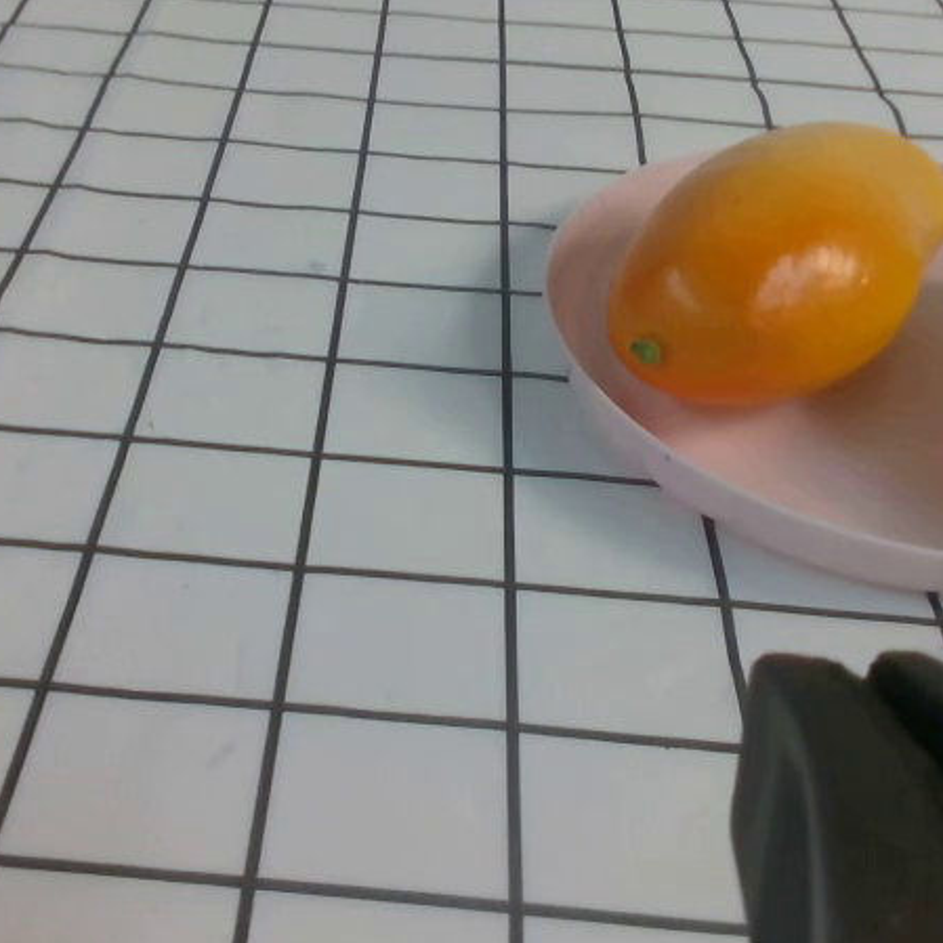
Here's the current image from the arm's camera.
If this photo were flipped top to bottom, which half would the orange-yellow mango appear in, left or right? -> right
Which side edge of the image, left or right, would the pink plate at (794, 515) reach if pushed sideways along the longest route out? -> left
